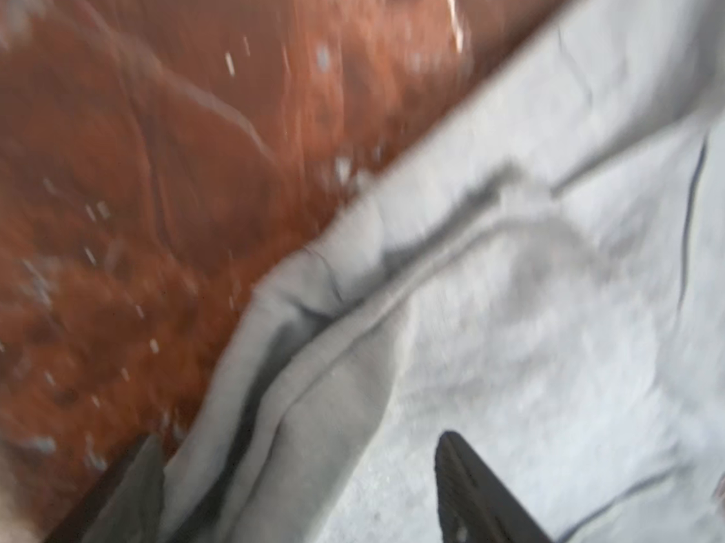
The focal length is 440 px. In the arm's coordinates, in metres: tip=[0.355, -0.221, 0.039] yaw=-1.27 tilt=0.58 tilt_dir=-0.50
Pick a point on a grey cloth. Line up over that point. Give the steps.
Grey cloth: pixel (574, 222)
Spot straight below the gripper: (257, 410)
Offset right in the picture ≈ 0.119 m
Offset up in the picture ≈ 0.043 m
Picture right, in the arm's axes = (cos(yaw), sin(yaw)) = (cos(-1.27), sin(-1.27)) = (0.296, -0.955)
Picture up, in the arm's axes = (-sin(yaw), cos(yaw)) = (0.955, 0.296)
Move = offset right × picture right + offset up × picture up = 0.119 × (0.296, -0.955) + 0.043 × (0.955, 0.296) = (0.076, -0.101) m
Goal = tip + move = (0.355, -0.221) + (0.076, -0.101) = (0.431, -0.322) m
Length of the move = √(0.076² + (-0.101)²) = 0.126 m
Lined up before moving (within 0.02 m)? 0.126 ≥ 0.02, so no
